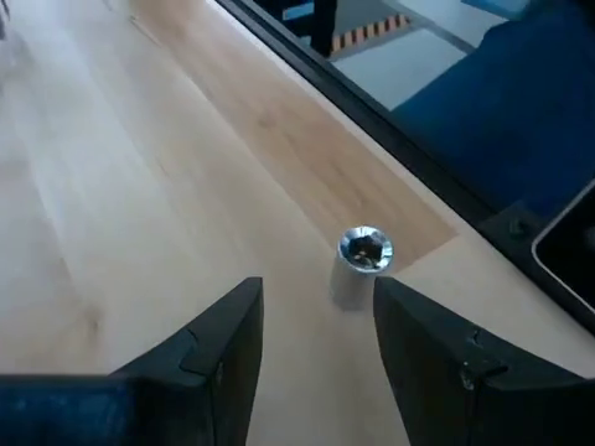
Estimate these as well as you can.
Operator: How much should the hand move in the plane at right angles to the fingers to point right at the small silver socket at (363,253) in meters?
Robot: Shift 0.013 m right and 0.007 m up.
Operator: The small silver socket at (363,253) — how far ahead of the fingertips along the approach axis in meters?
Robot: 0.014 m in the pointing direction.
